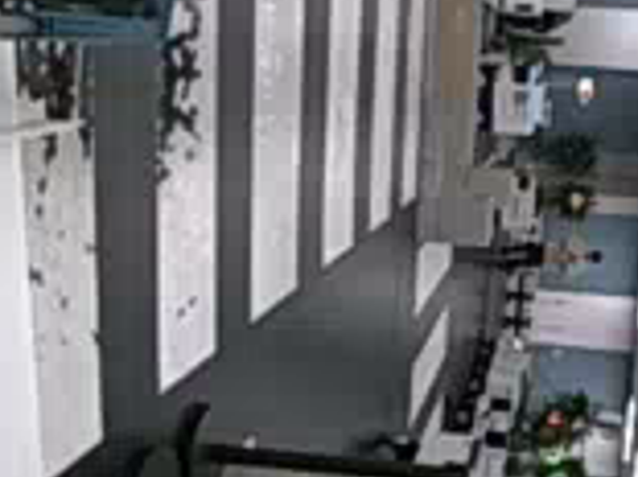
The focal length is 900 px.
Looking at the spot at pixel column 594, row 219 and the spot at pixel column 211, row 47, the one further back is the spot at pixel column 594, row 219.
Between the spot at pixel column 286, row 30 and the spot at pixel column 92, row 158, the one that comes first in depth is the spot at pixel column 92, row 158.
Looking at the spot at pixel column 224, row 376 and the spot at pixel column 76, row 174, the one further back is the spot at pixel column 224, row 376.
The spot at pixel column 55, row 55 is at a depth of 7 ft.
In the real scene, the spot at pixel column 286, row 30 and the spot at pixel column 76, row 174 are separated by 5 ft, point to point.
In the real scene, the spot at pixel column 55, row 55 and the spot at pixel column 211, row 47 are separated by 3 ft, point to point.
